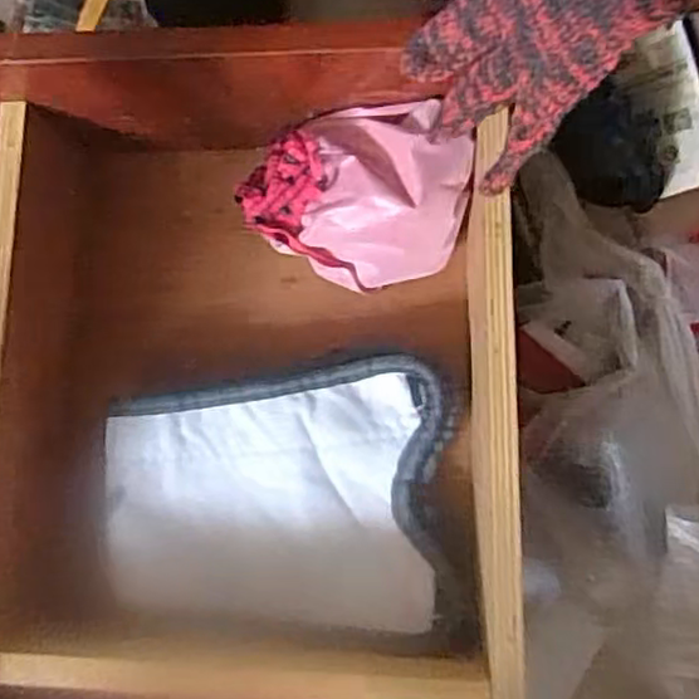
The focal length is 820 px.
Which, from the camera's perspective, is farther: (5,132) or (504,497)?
(5,132)

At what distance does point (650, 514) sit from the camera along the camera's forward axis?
41.2 cm

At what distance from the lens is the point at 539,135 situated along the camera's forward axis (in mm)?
313

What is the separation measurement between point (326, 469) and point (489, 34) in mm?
236

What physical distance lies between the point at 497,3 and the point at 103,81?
0.698 feet

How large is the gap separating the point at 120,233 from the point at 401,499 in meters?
0.225

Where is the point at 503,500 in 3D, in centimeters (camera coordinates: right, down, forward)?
(7.0, 6.9, 38.5)

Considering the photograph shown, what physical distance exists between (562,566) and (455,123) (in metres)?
0.285

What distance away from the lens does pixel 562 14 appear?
295 millimetres

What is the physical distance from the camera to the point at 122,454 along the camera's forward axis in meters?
0.448

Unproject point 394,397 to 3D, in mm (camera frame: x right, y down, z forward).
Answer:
(24, 26, 448)

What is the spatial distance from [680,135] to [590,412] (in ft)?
0.657

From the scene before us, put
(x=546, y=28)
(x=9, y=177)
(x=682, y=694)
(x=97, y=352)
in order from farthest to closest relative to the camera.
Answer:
(x=97, y=352), (x=9, y=177), (x=682, y=694), (x=546, y=28)

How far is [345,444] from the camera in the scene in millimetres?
447

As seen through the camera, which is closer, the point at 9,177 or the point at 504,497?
the point at 504,497

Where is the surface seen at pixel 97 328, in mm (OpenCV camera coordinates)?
(-149, -12, 477)

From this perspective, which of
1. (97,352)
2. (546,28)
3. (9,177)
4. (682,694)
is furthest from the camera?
(97,352)

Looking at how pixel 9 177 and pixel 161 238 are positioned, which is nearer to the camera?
pixel 9 177

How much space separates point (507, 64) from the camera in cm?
32.2

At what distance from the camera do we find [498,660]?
14.89 inches

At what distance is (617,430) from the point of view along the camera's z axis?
0.436 metres

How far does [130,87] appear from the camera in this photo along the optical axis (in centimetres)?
42.1

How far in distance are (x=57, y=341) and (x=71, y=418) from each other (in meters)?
0.045
